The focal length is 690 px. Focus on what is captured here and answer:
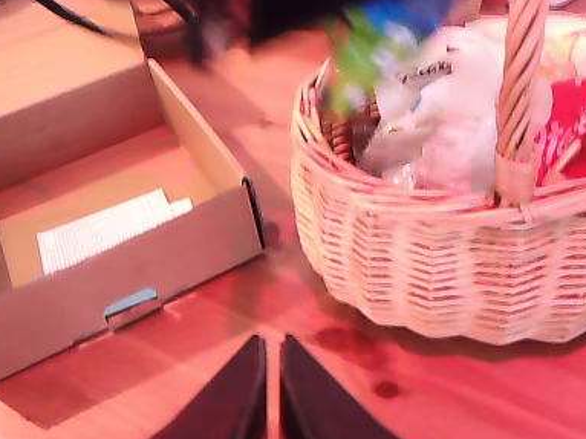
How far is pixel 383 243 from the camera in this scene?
1.132 ft

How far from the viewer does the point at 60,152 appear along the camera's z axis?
0.575 meters

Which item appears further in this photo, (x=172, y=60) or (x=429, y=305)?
(x=172, y=60)

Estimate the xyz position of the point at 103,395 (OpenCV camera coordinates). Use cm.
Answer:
(-11.1, 10.3, 40.4)

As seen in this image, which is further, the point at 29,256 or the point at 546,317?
the point at 29,256

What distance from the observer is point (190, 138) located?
53.5 centimetres

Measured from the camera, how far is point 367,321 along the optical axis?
41.8 cm

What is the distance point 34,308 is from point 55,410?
0.201 ft

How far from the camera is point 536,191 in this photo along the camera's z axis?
12.33 inches

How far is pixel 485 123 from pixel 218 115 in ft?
1.015

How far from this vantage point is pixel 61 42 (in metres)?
0.634

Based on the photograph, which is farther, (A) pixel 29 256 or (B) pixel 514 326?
(A) pixel 29 256

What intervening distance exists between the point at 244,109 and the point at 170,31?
0.146 meters

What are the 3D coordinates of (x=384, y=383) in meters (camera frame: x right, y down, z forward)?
(0.050, 0.090, 0.385)

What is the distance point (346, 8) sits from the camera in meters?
0.307

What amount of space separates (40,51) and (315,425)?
60.9 cm

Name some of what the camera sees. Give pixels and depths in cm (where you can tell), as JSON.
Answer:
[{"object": "cardboard box", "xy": [100, 285], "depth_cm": 41.2}, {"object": "white sheet", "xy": [109, 233]}, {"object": "basket", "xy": [496, 279], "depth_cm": 33.9}]

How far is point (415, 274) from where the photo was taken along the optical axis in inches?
13.78
